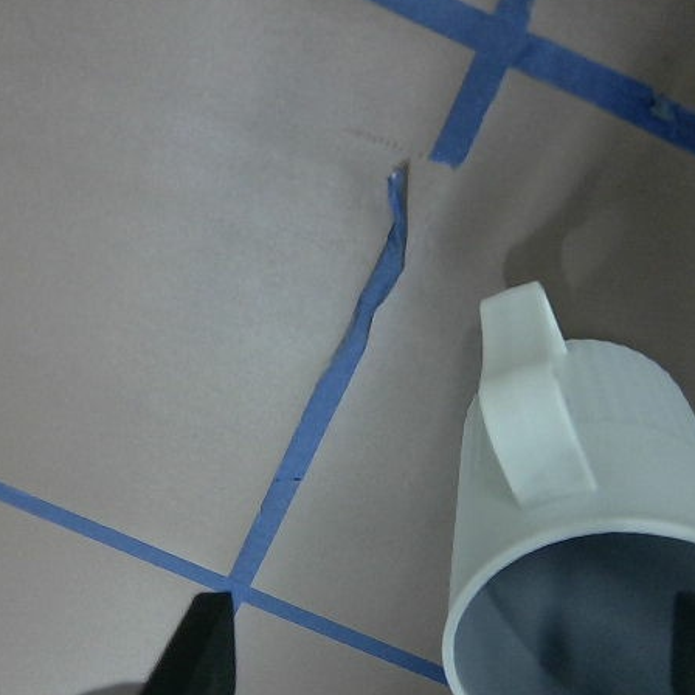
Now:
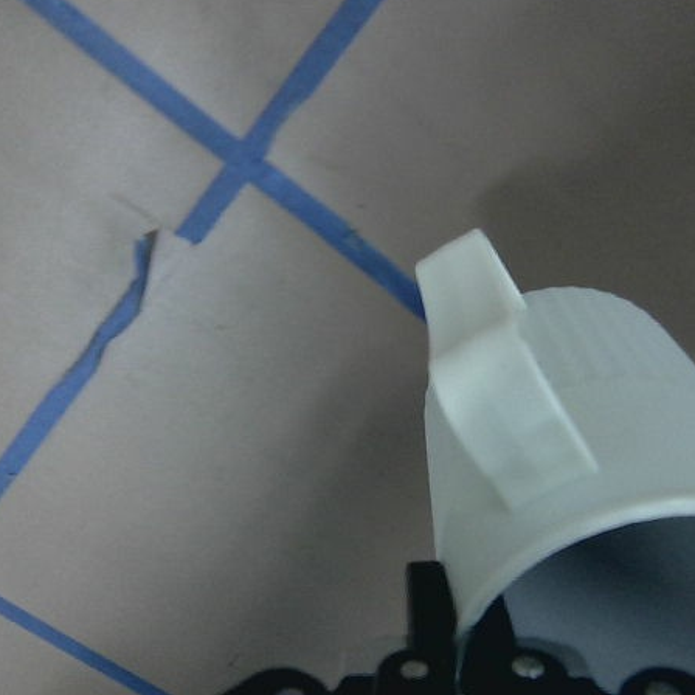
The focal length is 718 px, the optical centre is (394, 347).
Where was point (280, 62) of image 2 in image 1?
out of view
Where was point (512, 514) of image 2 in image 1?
moved
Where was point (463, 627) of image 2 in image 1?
on the gripper
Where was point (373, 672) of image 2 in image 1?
on the gripper
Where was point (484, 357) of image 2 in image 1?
moved
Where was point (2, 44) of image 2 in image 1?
out of view
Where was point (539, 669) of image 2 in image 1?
on the gripper
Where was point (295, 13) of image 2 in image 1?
out of view
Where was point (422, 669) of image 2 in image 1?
on the gripper
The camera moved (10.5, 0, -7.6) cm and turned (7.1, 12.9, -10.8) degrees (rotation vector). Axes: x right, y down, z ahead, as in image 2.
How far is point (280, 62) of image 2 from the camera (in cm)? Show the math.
Same point in image 1: out of view, so can't triangulate
Depth by eye: about 25.9 cm
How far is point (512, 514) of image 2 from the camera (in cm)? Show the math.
Same point in image 1: it moved, so can't triangulate
Depth by eye: about 13.6 cm
